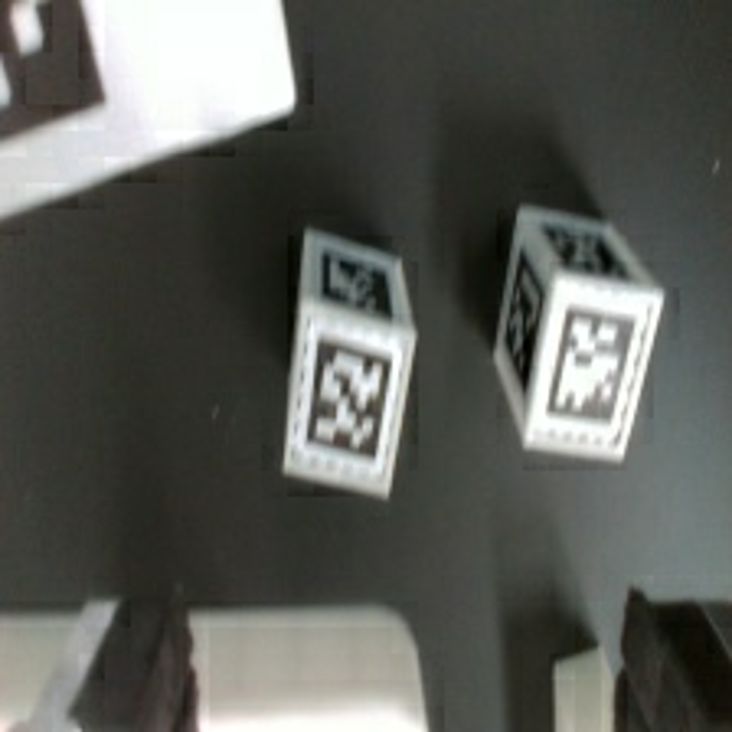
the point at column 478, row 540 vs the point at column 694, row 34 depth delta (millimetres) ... 46
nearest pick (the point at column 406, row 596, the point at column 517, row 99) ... point at column 517, row 99
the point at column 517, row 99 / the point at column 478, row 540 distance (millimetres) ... 93
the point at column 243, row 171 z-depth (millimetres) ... 151
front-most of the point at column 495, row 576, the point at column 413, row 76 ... point at column 413, row 76
